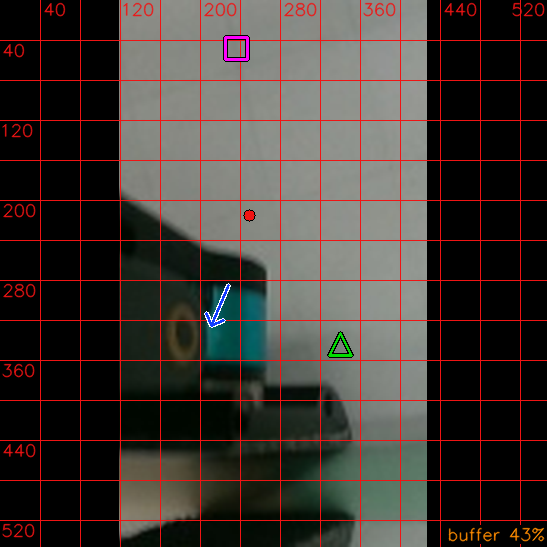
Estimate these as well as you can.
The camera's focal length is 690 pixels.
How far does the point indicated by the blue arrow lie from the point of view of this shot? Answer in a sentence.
The point indicated by the blue arrow is at a depth of 7.5 centimetres.
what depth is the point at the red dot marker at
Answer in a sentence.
The point at the red dot marker sits 11.5 centimetres from the camera.
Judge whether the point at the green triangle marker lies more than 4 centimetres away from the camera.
Yes.
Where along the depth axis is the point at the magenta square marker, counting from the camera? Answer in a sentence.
The photo places the point at the magenta square marker at a depth of 12.2 centimetres.
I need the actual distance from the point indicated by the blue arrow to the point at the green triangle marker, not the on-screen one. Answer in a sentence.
The Euclidean distance from the point indicated by the blue arrow to the point at the green triangle marker measures 3.6 centimetres.
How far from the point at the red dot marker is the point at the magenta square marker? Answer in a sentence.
The direct distance between the point at the magenta square marker and the point at the red dot marker works out to 2.8 centimetres.
